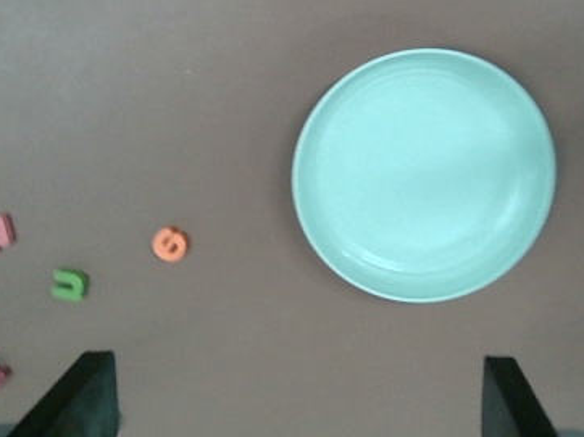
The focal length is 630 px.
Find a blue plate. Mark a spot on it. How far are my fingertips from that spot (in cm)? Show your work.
Where the fingertips would meet: pixel (304, 370), depth ≈ 16.4 cm
Blue plate: pixel (426, 165), depth ≈ 49.2 cm
Ahead = object depth − fingertip depth = 49.2 − 16.4 = 32.8 cm
Right of the fingertips ≈ 7.4 cm
Down from the fingertips ≈ -4.2 cm
Straight-line distance = √(ahead² + right² + down²) = √(32.8² + 7.4² + (-4.2)²) = 33.9 cm
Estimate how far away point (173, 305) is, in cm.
51.7
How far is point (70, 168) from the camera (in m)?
0.493
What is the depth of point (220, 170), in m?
0.495
